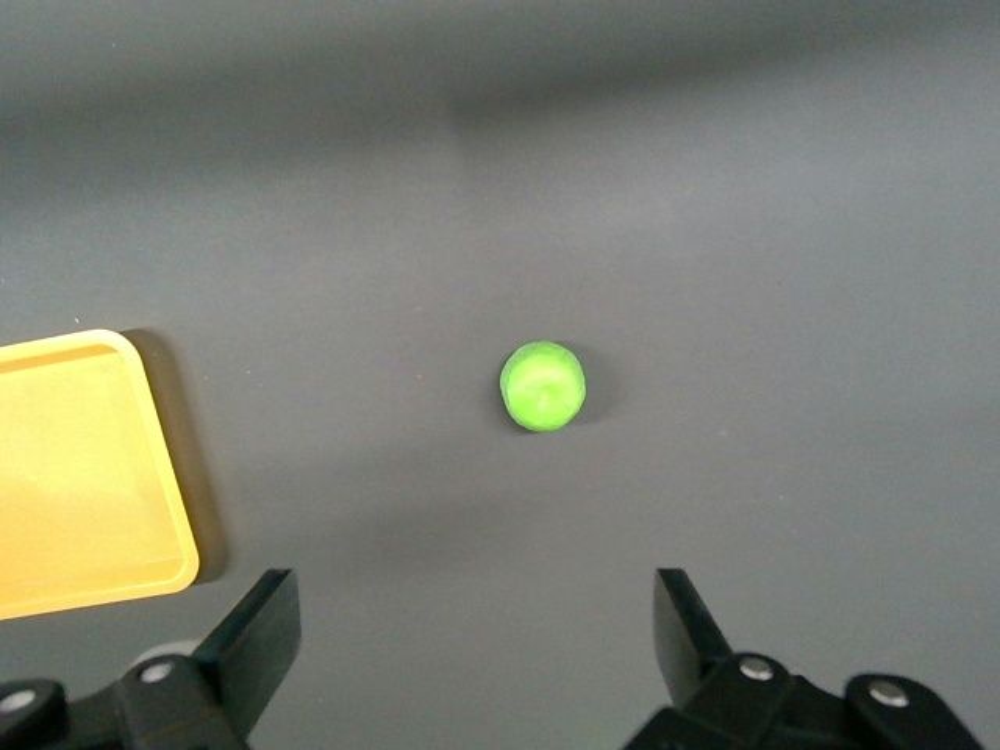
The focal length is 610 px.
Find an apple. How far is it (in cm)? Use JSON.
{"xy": [542, 388], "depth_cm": 50.9}
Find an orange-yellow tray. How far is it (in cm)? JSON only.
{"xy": [155, 469], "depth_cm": 60.1}
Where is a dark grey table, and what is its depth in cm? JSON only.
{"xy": [749, 221], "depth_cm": 54.1}
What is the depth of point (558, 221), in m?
0.55
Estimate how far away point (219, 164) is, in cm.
55.0
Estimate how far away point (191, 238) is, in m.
0.56
